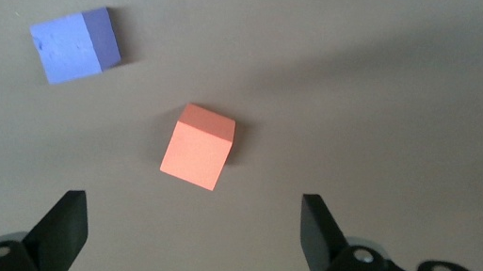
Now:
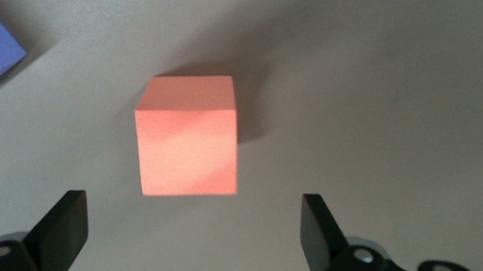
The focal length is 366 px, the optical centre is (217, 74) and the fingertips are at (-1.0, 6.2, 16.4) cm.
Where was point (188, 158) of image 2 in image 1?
[194, 159]
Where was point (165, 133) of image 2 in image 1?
[187, 139]
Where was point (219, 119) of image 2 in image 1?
[221, 144]
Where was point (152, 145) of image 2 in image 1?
[177, 143]
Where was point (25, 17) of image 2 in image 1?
[132, 39]
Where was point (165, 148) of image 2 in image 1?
[184, 148]
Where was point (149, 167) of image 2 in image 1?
[170, 155]
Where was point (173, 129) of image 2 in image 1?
[193, 139]
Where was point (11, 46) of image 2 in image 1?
[116, 53]
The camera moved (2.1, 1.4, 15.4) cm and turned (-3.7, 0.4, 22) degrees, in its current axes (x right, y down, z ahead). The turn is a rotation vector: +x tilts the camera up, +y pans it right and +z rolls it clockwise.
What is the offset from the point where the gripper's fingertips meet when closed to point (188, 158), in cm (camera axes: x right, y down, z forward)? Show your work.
In image 1: (194, 159)
Lens distortion: small
Without the rotation = (194, 159) rotated by (3.7, -0.4, -22) degrees = (220, 138)
Parallax in x = 220 − 188 = 32 px
Pixels from centre = 220 − 217 = 3 px
Depth = (focal length × move right − pixels from centre × move ahead) ÷ parallax = (366 × 2.1 − 3 × 15.4) ÷ 32 = (768.6 − 46.2) ÷ 32 = 722.4 ÷ 32 = 22.6 cm
Right of the camera = (x − centre x) × depth ÷ focal length = (188 − 217) × 22.6 ÷ 366 = -1.8 cm
Down from the camera = (y − centre y) × depth ÷ focal length = (158 − 74) × 22.6 ÷ 366 = 5.2 cm
Offset = (right, down, depth) − fingertips = (-1.8, 5.2, 22.6) − (-1.0, 6.2, 16.4) = (-0.8, -1.0, 6.2) cm
Between the fingers? no
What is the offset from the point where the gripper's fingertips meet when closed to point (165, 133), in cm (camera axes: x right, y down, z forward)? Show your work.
In image 1: (187, 139)
Lens distortion: small
Without the rotation = (187, 139) rotated by (3.7, -0.4, -22) degrees = (207, 122)
Parallax in x = 207 − 165 = 42 px
Pixels from centre = 207 − 217 = -10 px
Depth = (focal length × move right − pixels from centre × move ahead) ÷ parallax = (366 × 2.1 − (-10) × 15.4) ÷ 42 = (768.6 − (-154)) ÷ 42 = 922.6 ÷ 42 = 22.0 cm
Right of the camera = (x − centre x) × depth ÷ focal length = (165 − 217) × 22.0 ÷ 366 = -3.1 cm
Down from the camera = (y − centre y) × depth ÷ focal length = (133 − 74) × 22.0 ÷ 366 = 3.5 cm
Offset = (right, down, depth) − fingertips = (-3.1, 3.5, 22.0) − (-1.0, 6.2, 16.4) = (-2.1, -2.7, 5.6) cm
Between the fingers? no
